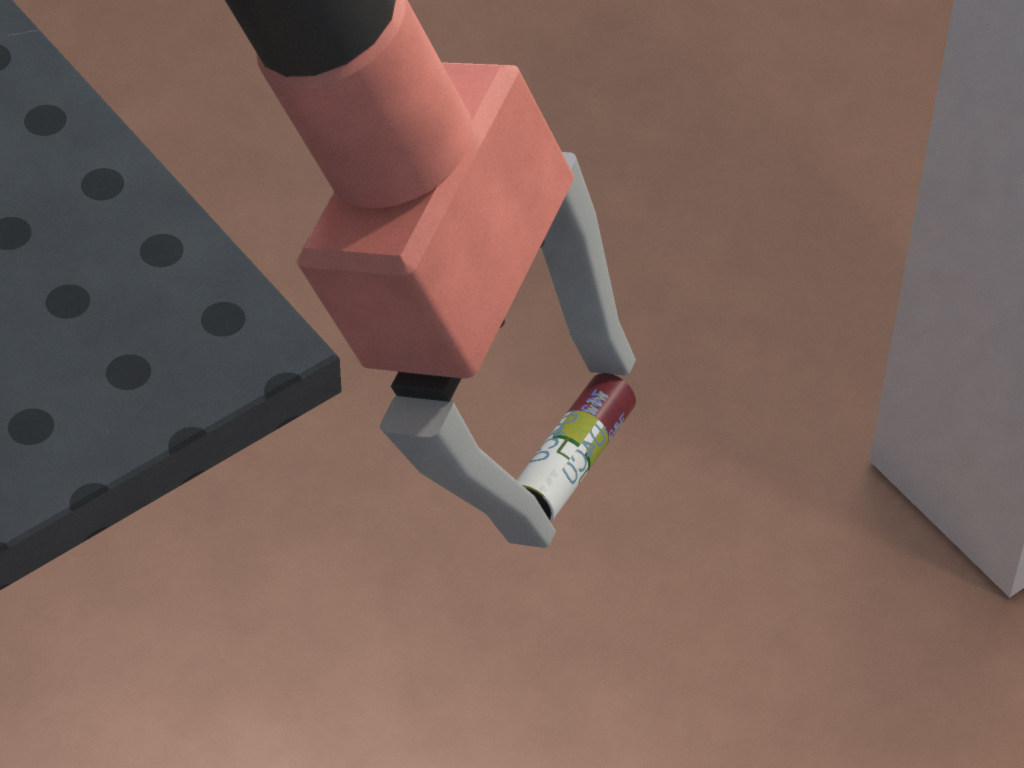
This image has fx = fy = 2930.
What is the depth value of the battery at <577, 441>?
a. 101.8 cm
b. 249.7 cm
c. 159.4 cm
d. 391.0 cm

a.

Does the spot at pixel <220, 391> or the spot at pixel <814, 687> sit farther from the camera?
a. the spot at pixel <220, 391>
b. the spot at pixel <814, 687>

b.

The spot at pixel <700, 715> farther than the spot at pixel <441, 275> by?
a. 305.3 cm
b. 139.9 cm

b.

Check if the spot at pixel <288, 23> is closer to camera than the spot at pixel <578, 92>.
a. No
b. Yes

b.

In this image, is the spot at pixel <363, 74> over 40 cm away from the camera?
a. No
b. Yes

b.

